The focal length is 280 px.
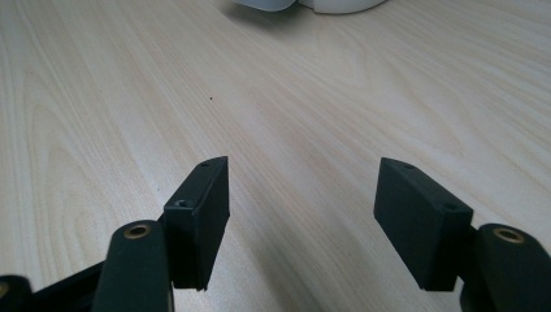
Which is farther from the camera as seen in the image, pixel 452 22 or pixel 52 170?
pixel 452 22

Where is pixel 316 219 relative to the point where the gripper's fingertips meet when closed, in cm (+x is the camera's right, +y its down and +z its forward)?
(1.0, 2.2, 1.5)

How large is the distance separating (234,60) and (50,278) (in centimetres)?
15.1

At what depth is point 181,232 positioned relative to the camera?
6.7 cm

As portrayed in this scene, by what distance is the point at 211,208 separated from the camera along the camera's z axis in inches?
3.02

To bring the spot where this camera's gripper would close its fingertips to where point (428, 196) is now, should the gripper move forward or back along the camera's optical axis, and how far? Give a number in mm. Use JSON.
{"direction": "back", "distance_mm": 43}

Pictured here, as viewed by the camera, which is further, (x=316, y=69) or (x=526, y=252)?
(x=316, y=69)

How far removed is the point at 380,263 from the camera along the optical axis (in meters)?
0.116

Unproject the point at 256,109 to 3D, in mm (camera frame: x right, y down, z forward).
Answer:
(-11, -26, 162)

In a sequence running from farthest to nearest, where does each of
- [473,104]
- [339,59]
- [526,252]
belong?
[339,59]
[473,104]
[526,252]

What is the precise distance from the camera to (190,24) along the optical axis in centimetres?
20.8

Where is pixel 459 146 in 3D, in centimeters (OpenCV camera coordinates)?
(9.0, -0.5, 13.8)

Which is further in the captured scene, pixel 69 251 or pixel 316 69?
pixel 316 69

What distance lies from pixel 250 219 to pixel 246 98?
0.241 feet

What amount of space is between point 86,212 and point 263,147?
0.095 metres

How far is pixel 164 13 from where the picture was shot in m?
0.219

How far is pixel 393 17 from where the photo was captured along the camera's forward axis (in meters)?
0.188

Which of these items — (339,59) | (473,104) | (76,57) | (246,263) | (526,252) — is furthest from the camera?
(76,57)

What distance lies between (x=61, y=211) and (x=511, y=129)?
0.230 meters

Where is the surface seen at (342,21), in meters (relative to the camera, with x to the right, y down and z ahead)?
(0.046, -0.091, 0.191)

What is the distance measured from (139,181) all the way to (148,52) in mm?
101

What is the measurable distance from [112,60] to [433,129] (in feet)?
0.690

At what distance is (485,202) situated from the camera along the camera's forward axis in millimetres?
123

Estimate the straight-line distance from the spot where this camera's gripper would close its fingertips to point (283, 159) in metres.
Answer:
0.033

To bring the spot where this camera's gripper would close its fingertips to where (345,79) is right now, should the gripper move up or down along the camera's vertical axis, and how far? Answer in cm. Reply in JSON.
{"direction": "up", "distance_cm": 5.1}

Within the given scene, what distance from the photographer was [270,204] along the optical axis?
13.3 centimetres

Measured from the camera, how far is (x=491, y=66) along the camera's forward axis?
0.159 meters
